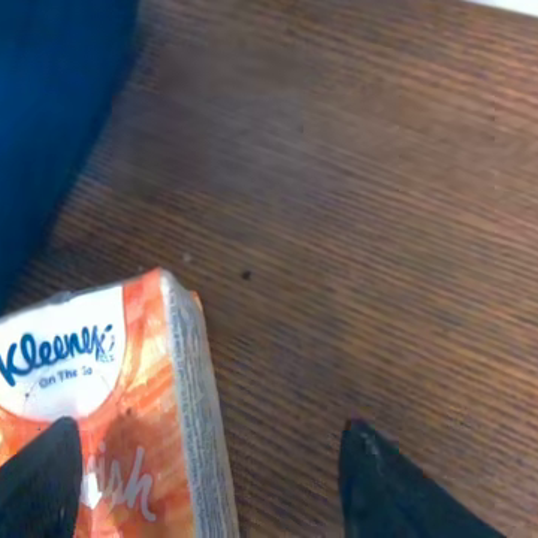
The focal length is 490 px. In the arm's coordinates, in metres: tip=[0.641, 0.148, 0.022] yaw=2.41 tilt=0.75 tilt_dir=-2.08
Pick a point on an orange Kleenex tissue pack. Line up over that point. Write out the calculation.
Orange Kleenex tissue pack: at (103, 381)
Going straight down, the gripper lands at: (202, 445)
Gap right in the image ~ -0.019 m
Gap up in the image ~ 0.012 m
Image right, in the arm's axes = (cos(yaw), sin(yaw)) = (cos(2.41), sin(2.41)) = (-0.744, 0.668)
Image up, in the arm's axes = (-sin(yaw), cos(yaw)) = (-0.668, -0.744)
Move = gap right * image right + gap up * image up = -0.019 * (-0.744, 0.668) + 0.012 * (-0.668, -0.744) = (0.006, -0.022) m
Target = tip + move = (0.641, 0.148) + (0.006, -0.022) = (0.647, 0.126) m
Distance to move = sqrt(0.006**2 + (-0.022)**2) = 0.023 m
Lined up to begin with (within 0.02 m)? 0.023 >= 0.02, so no
